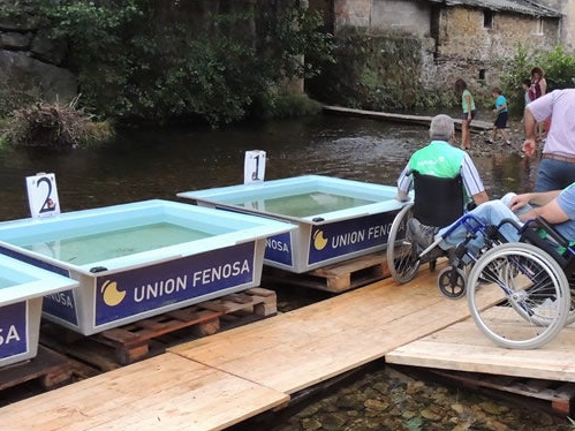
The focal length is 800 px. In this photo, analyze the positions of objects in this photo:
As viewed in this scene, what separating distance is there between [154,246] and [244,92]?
12.4m

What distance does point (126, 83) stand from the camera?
52.8 feet

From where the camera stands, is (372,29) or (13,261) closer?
(13,261)

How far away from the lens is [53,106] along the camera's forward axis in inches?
545

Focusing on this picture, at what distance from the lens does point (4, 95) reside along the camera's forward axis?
1456 centimetres

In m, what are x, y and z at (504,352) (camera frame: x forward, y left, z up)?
(4.85, -1.35, -0.85)

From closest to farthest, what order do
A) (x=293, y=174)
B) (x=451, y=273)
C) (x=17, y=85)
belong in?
(x=451, y=273)
(x=293, y=174)
(x=17, y=85)

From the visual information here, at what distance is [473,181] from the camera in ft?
18.7

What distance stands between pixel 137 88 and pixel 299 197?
31.7ft

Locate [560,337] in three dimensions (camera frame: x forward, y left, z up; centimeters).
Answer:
(500, -177, -79)

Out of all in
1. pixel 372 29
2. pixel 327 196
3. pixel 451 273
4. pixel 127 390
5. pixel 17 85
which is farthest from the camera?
pixel 372 29

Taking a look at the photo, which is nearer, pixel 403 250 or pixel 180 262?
pixel 180 262

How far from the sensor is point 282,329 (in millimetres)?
5568

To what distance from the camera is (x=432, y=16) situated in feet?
79.1

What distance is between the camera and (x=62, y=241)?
600 centimetres

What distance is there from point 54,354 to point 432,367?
7.39ft

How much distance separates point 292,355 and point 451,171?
1783 millimetres

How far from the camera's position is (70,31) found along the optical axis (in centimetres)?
1477

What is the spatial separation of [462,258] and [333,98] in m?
17.8

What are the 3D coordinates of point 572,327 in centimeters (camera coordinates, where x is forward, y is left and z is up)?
(517, -191, -75)

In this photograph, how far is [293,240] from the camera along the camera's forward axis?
20.4 feet

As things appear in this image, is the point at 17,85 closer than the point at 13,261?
No

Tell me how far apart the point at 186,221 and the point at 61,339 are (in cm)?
142
